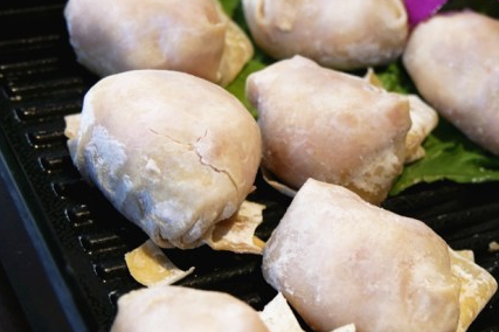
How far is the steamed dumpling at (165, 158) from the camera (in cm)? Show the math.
Endpoints: (68, 151), (261, 151)
True size ≈ 4.7 cm
Size in the image = 261 - 68 = 193 px
Focal length ≈ 1240 px
Depth = focal length · true size / size in the image = 1240 · 4.7 / 193 = 30.2 cm
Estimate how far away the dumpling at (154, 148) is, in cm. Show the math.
Endpoints: (100, 79), (236, 213)
True size ≈ 4.6 cm
Size in the image = √((236 - 100)² + (213 - 79)²) = 191 px
Depth = focal length · true size / size in the image = 1240 · 4.6 / 191 = 29.9 cm
